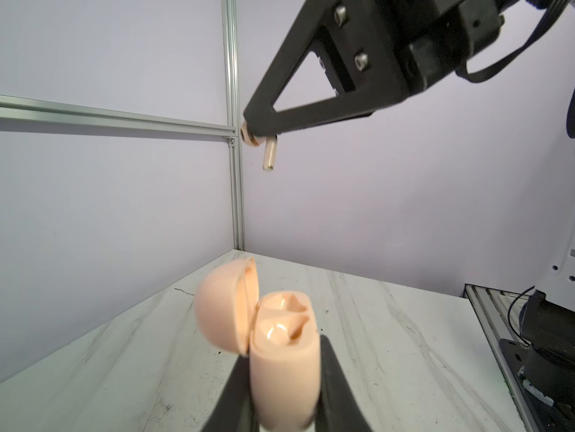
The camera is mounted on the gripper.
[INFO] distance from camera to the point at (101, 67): 46.5 cm.
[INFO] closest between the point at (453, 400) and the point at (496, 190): The point at (453, 400).
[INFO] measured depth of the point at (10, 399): 35.1 cm.
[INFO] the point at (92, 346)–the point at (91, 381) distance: 8.6 cm.
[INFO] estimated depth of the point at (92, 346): 44.6 cm.
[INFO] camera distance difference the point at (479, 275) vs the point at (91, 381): 26.5 cm.
